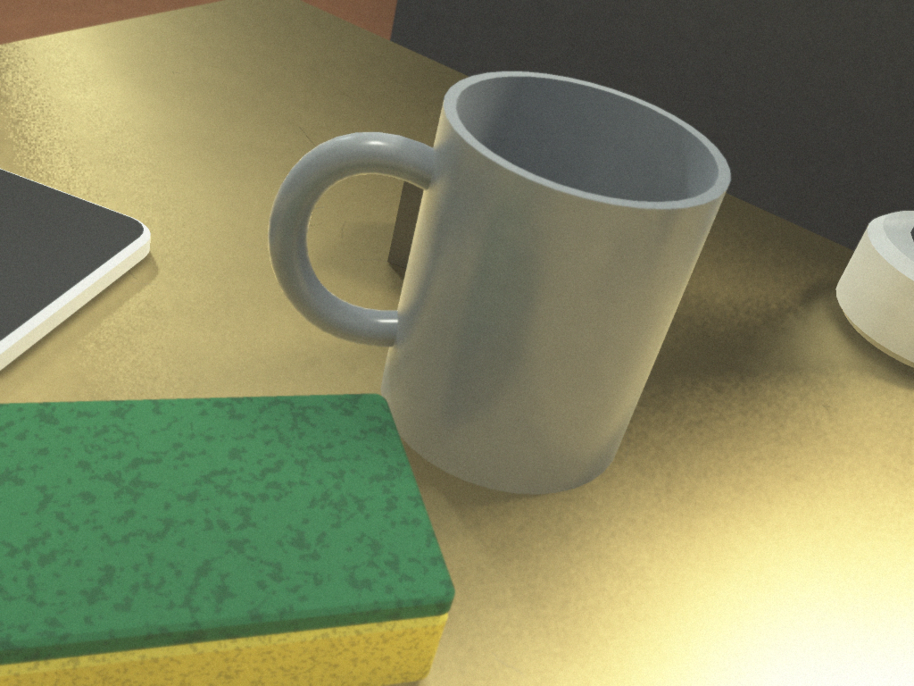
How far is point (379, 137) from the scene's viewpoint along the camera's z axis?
0.773 ft

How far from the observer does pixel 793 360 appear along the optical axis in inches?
13.52

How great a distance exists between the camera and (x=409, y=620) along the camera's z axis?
0.193 meters

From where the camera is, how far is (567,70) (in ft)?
2.020

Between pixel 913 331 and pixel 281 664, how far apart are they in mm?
260

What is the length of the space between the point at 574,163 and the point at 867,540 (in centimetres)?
13.3

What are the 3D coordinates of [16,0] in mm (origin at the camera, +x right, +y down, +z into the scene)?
(-1063, -826, 2391)

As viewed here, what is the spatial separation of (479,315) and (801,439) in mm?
131

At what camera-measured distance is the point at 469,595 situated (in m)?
0.229

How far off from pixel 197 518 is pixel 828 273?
11.75 inches

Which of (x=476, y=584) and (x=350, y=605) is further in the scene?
(x=476, y=584)

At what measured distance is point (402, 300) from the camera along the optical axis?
0.859ft

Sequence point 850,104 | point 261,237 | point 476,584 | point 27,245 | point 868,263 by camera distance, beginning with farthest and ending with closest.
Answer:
point 850,104, point 868,263, point 261,237, point 27,245, point 476,584

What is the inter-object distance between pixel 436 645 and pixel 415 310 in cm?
8.6

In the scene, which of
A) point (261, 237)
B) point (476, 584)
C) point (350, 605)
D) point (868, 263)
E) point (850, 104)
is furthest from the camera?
point (850, 104)

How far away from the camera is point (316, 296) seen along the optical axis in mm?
259

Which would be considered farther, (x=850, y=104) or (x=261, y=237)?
(x=850, y=104)

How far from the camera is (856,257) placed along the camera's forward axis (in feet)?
1.217

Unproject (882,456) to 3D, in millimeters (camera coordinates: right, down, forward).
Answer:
(133, 35, 309)

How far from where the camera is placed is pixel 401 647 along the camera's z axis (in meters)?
0.196

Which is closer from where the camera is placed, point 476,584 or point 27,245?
point 476,584

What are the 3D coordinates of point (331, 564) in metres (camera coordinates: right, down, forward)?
(-0.024, 0.043, 0.191)

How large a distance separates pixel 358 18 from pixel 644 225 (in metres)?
2.770
